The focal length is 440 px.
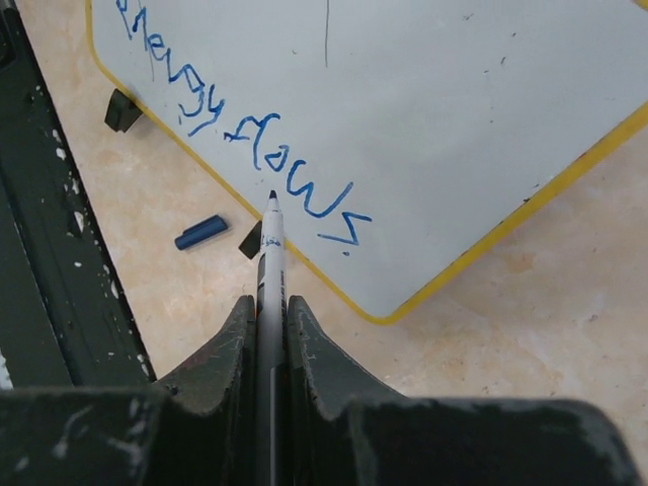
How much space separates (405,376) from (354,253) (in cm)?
10.5

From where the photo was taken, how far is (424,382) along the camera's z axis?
0.308m

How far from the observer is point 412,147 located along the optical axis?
20.4 cm

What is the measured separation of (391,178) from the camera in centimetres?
22.0

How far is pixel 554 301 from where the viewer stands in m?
0.302

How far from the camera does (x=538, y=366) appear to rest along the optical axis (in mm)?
301

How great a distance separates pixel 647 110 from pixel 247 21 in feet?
0.571

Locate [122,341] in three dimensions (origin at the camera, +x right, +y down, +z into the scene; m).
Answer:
(-0.160, 0.078, 0.334)

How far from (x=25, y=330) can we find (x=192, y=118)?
22.8 cm

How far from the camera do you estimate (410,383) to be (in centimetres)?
30.9

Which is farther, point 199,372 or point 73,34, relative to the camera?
point 73,34

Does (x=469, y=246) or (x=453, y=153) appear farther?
(x=469, y=246)

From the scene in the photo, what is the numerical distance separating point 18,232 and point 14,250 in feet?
0.052

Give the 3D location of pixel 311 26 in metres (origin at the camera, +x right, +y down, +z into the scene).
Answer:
(-0.006, -0.099, 0.201)

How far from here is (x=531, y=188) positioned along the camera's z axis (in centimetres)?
18.2

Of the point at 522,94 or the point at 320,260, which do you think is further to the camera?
the point at 320,260

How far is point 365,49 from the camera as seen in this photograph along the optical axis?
192 millimetres

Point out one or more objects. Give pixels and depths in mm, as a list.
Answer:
- marker [268, 238]: 161 mm
